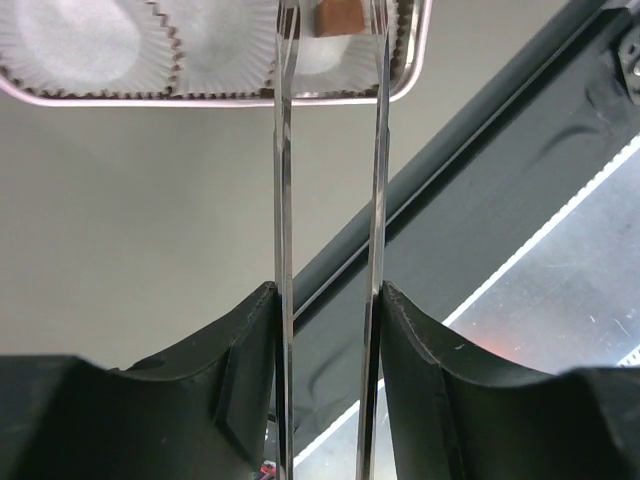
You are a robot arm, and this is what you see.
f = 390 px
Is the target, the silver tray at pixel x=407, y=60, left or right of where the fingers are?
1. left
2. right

2. right

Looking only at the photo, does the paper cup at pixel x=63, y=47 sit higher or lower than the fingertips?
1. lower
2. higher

2. higher

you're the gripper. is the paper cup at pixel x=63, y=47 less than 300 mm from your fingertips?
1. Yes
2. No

1. Yes

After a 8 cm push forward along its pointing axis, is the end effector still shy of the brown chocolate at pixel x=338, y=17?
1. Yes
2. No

1. Yes

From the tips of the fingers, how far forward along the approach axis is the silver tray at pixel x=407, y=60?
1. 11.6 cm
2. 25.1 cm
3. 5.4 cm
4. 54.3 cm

1. 11.6 cm

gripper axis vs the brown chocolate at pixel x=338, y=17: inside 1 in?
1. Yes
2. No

2. No

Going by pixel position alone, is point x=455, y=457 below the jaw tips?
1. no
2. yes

2. yes

